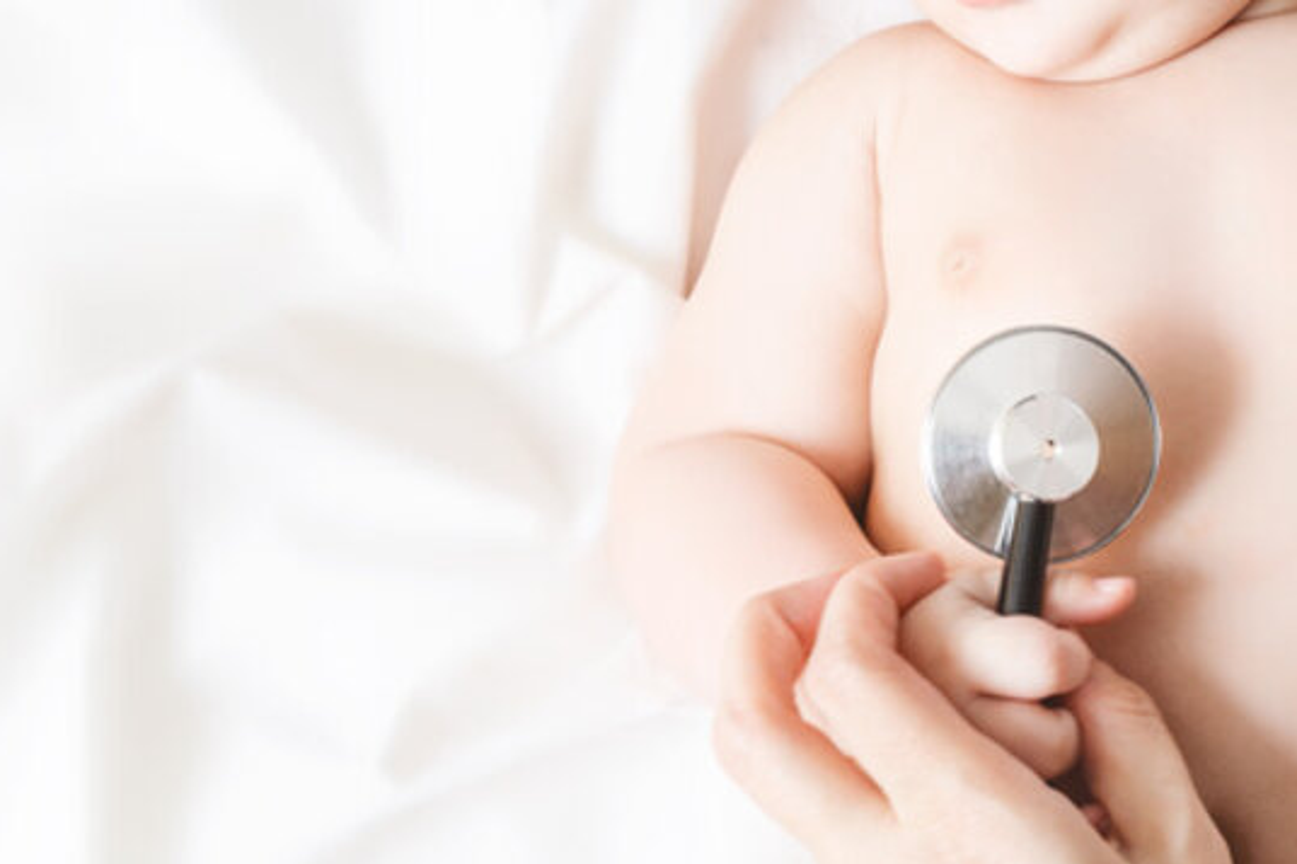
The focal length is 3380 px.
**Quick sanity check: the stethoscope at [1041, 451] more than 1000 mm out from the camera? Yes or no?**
No.

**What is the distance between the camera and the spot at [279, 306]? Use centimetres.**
Roughly 78.4 cm.

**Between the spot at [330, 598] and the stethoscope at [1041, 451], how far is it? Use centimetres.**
Roughly 18.5 cm.

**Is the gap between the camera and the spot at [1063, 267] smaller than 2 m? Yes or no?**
Yes.

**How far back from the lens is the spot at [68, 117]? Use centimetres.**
Roughly 79.6 cm.

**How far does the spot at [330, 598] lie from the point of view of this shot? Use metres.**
Roughly 0.745 m.

